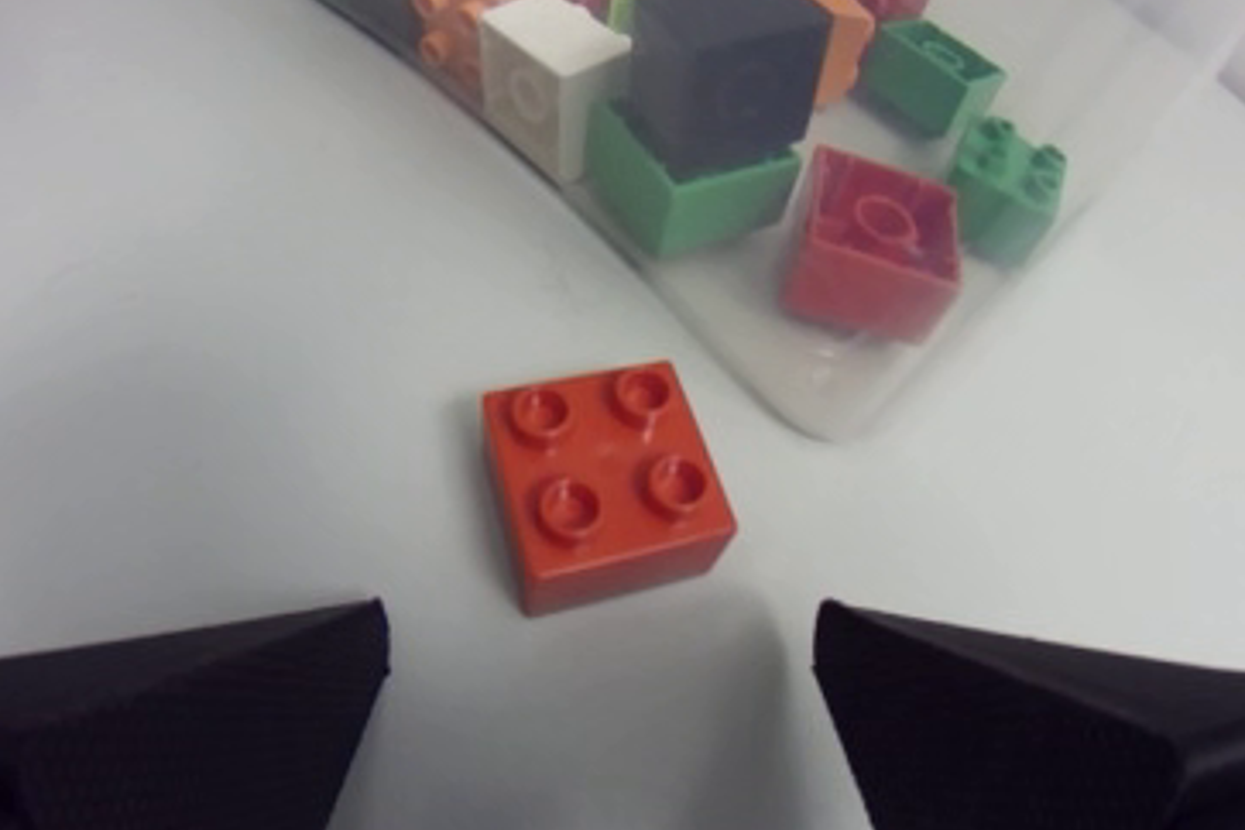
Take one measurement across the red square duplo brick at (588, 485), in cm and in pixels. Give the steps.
True size: about 3.2 cm
Edges: (498, 508), (708, 455)
Size in pixels = sqrt((708 - 498)^2 + (508 - 455)^2) = 217 px
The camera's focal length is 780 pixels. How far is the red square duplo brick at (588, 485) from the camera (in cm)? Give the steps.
Depth = focal length * true size / size in pixels = 780 * 3.2 / 217 = 11.5 cm
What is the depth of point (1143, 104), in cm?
6.2
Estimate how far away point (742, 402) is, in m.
0.148
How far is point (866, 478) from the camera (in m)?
0.143
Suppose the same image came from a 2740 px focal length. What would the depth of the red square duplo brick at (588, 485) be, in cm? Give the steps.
Depth = focal length * true size / size in pixels = 2740 * 3.2 / 217 = 40.4 cm
